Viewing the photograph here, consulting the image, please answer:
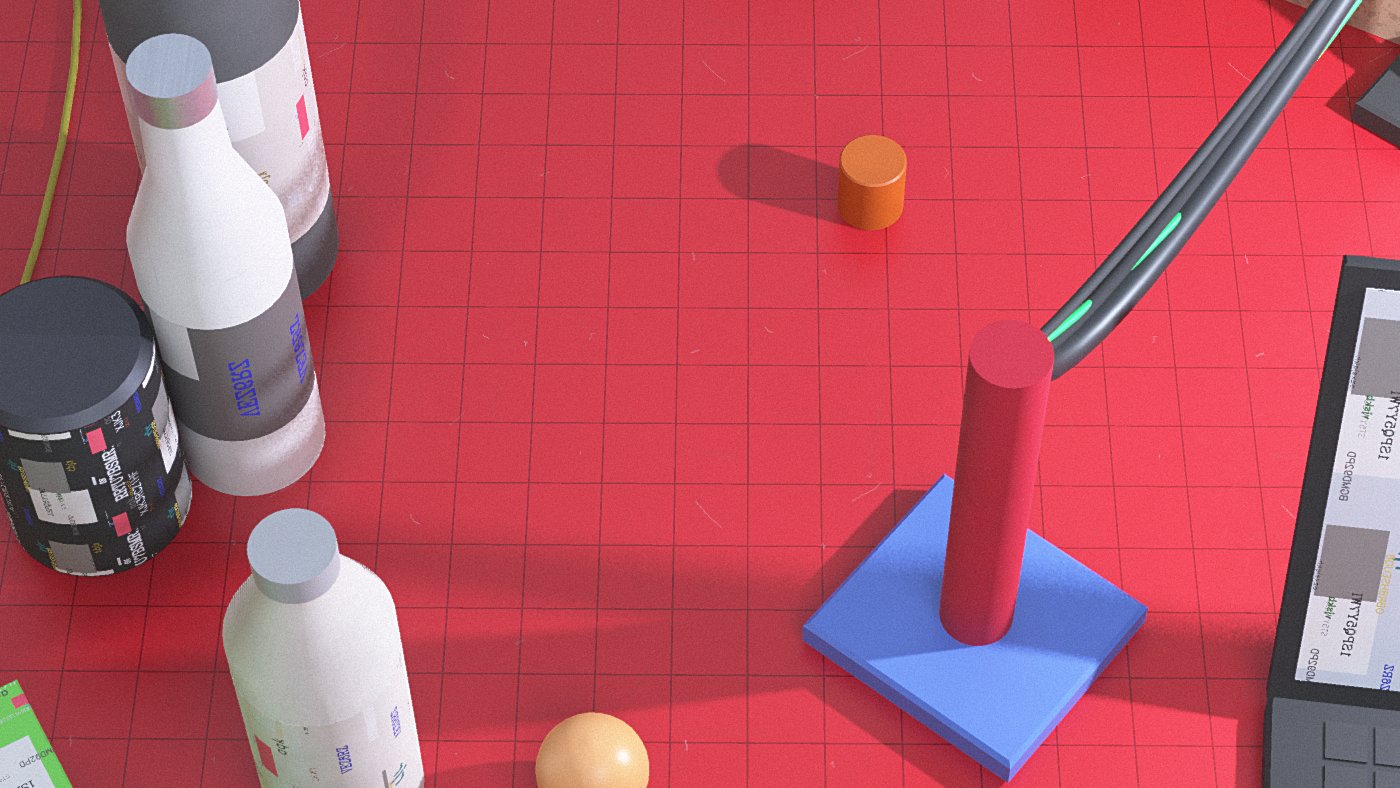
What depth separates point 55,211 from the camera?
1307mm

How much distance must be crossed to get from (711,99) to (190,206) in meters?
0.33

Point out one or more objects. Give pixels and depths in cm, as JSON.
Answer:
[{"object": "can", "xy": [86, 429], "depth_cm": 111.5}]

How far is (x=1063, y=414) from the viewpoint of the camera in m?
1.24

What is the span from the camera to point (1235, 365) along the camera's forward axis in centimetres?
125.6

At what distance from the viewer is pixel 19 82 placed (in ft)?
4.43

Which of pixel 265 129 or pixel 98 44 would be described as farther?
pixel 98 44

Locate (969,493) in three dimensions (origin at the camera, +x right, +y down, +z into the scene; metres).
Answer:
(0.097, 0.036, 1.080)

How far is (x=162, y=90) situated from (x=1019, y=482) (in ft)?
1.09

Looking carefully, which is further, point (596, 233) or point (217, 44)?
point (596, 233)

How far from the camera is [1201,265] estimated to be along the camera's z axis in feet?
4.22

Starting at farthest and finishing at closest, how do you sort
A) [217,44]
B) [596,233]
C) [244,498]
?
[596,233] > [244,498] > [217,44]

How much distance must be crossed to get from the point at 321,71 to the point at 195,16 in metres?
0.23

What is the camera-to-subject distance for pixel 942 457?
4.035 ft

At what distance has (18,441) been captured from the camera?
1118mm

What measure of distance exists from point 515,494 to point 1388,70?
1.439ft

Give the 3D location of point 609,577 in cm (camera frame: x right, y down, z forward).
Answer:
(-3.6, 7.4, 119.8)

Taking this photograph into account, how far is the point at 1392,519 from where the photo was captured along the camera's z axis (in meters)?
1.11
